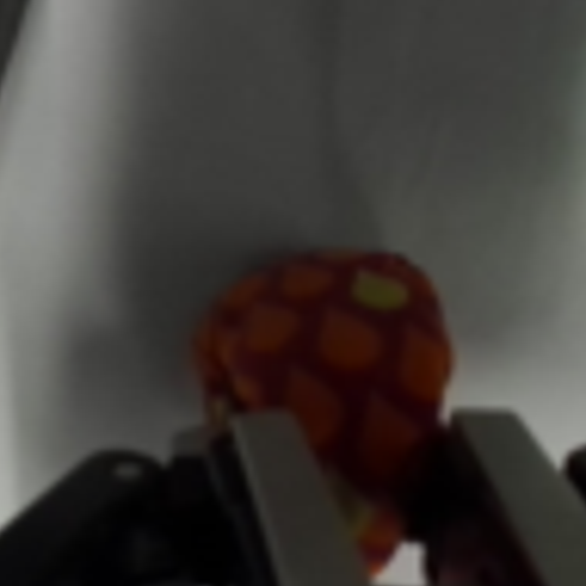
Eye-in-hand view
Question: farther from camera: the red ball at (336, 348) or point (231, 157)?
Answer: point (231, 157)

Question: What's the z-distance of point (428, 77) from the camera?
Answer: approximately 165 millimetres

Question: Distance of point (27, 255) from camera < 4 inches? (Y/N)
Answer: N

